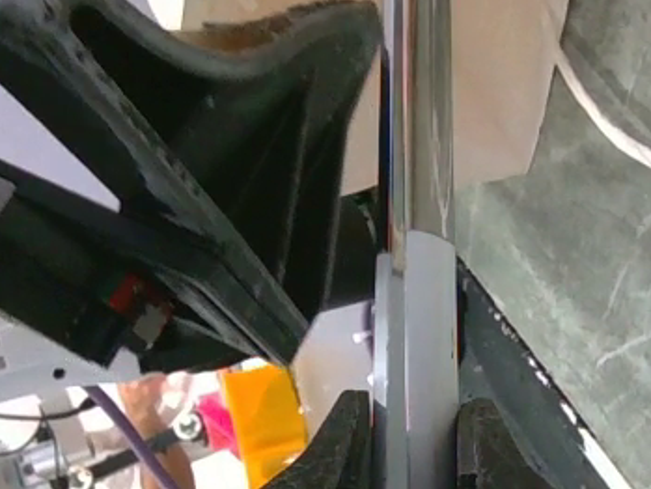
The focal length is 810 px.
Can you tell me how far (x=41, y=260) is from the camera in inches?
6.04

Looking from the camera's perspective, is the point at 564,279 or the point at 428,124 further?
the point at 564,279

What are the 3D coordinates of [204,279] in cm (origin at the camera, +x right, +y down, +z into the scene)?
(-1.9, 0.6, 13.5)

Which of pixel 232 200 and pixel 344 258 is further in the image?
pixel 344 258

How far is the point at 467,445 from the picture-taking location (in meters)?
0.110

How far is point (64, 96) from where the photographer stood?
10.5 centimetres

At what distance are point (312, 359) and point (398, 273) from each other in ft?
2.246

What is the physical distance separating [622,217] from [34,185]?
0.570 feet

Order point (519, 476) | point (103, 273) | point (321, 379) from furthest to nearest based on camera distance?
point (321, 379)
point (103, 273)
point (519, 476)

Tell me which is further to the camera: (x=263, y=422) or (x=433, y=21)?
(x=263, y=422)

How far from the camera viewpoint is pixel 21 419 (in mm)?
986

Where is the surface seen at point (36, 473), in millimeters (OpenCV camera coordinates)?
(-337, 273, 1005)

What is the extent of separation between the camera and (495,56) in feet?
0.876

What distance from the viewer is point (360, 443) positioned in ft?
0.379

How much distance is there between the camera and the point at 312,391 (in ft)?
2.777

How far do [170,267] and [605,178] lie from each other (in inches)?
6.50

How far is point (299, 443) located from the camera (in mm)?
973

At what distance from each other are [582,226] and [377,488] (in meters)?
0.181

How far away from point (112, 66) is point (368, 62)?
89mm

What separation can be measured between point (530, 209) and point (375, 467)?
0.209 metres

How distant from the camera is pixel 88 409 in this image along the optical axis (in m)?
0.992

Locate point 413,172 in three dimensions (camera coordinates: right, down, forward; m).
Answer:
(0.015, -0.012, 0.137)

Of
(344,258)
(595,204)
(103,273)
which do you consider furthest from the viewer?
(344,258)
